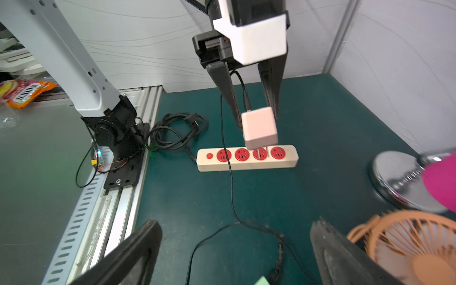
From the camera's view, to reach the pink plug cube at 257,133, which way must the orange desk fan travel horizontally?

Left.

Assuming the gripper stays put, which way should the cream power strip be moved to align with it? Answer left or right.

Left.

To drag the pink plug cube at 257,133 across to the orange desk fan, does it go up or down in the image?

Down.

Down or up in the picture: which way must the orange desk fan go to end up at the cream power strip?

Up.

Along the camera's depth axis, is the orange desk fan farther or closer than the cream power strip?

Closer.

